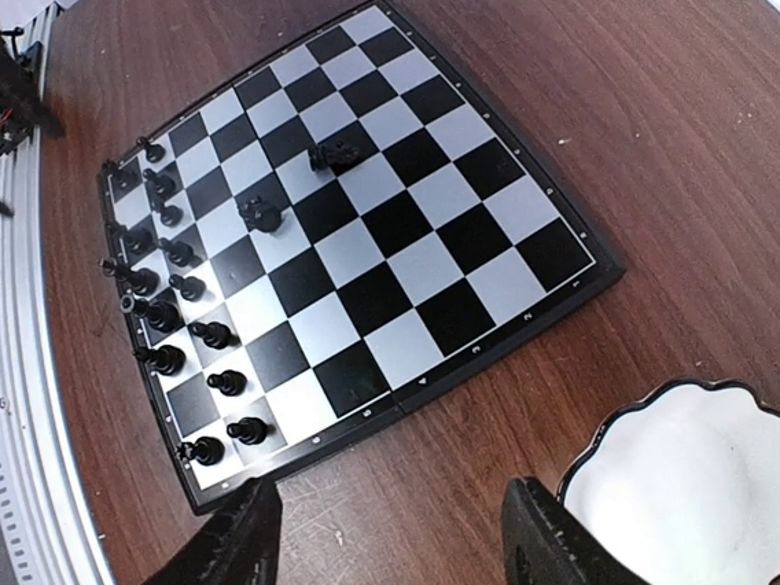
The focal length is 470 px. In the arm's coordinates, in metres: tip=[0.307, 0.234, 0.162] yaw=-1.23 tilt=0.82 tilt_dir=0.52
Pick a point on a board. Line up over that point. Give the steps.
Board: at (418, 260)
Where the gripper would land: (444, 464)
Error right in the picture ≈ -0.008 m
Error up in the picture ≈ 0.109 m
Picture right, in the arm's axes = (cos(yaw), sin(yaw)) = (cos(-1.23), sin(-1.23)) = (0.334, -0.942)
Picture up, in the arm's axes = (-sin(yaw), cos(yaw)) = (0.942, 0.334)
Move = error right · picture right + error up · picture up = -0.008 · (0.334, -0.942) + 0.109 · (0.942, 0.334) = (0.100, 0.044) m
Goal = tip + move = (0.307, 0.234) + (0.100, 0.044) = (0.407, 0.278) m
Length of the move = √(0.100² + 0.044²) = 0.109 m
Lined up already (within 0.02 m)? 0.109 ≥ 0.02, so no
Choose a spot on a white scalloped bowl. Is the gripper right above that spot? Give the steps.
White scalloped bowl: at (688, 485)
Where the gripper would land: (444, 464)
Error right in the picture ≈ 0.133 m
Error up in the picture ≈ -0.027 m
Picture right, in the arm's axes = (cos(yaw), sin(yaw)) = (cos(-1.23), sin(-1.23)) = (0.334, -0.942)
Picture up, in the arm's axes = (-sin(yaw), cos(yaw)) = (0.942, 0.334)
Move = error right · picture right + error up · picture up = 0.133 · (0.334, -0.942) + (-0.027) · (0.942, 0.334) = (0.019, -0.134) m
Goal = tip + move = (0.307, 0.234) + (0.019, -0.134) = (0.326, 0.100) m
Length of the move = √(0.019² + (-0.134)²) = 0.135 m
Lined up (within 0.02 m)? 0.135 ≥ 0.02, so no
